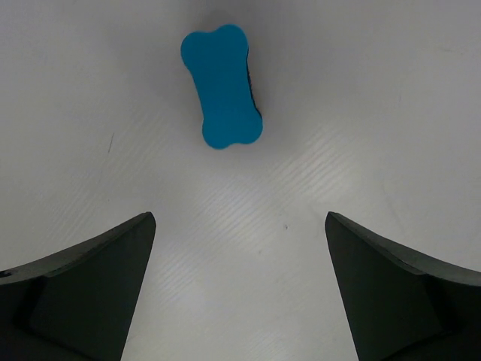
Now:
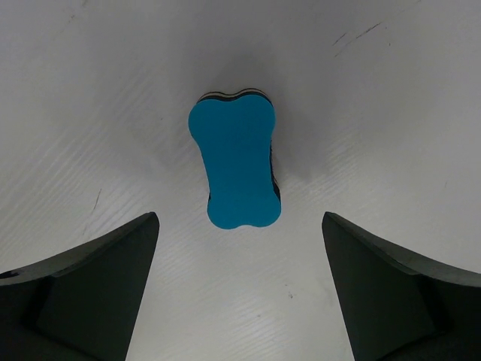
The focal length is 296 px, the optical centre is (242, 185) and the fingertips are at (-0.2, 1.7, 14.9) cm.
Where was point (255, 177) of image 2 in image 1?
[238, 97]
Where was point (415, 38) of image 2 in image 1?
out of view
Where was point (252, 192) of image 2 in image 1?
[237, 111]
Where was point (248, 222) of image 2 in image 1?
[237, 141]
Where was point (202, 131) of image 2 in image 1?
[192, 59]
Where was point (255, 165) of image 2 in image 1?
[236, 85]
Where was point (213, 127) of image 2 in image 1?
[200, 54]
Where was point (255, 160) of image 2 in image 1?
[237, 81]
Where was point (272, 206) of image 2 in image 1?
[255, 123]
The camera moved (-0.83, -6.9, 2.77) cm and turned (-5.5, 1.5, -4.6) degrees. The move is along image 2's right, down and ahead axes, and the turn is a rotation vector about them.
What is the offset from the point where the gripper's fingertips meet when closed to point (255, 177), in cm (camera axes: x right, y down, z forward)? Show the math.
Same point in image 1: (238, 97)
Lens distortion: small
Corrected for the turn = (238, 97) rotated by (5.5, -1.5, 4.6) degrees = (238, 65)
Disparity in y = 65 - 177 = -112 px
Pixels from centre = 65 - 185 = -120 px
Depth = (focal length * move down - pixels from centre * move ahead) / disparity = (296 * (-6.9) - (-120) * 2.77) / (-112) = (-2042.4 - (-332.4)) / (-112) = -1710 / (-112) = 15.3 cm
Right of the camera = (x - centre x) * depth / focal length = (255 - 242) * 15.3 / 296 = 0.7 cm
Down from the camera = (y - centre y) * depth / focal length = (177 - 185) * 15.3 / 296 = -0.4 cm
From the fingertips = (right, down, depth) - fingertips = (0.7, -0.4, 15.3) - (-0.2, 1.7, 14.9) = (0.9, -2.1, 0.4) cm
Between the fingers? no
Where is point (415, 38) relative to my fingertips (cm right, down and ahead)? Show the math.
Same point in image 1: out of view, so can't triangulate
Depth by eye ~ 13.1 cm
Right of the camera ~ 7.8 cm
Down from the camera ~ -6.6 cm
From the fingertips = (right, down, depth) - fingertips = (7.8, -6.6, 13.1) - (-0.2, 1.7, 14.9) = (8.0, -8.3, -1.8) cm
Between the fingers? no
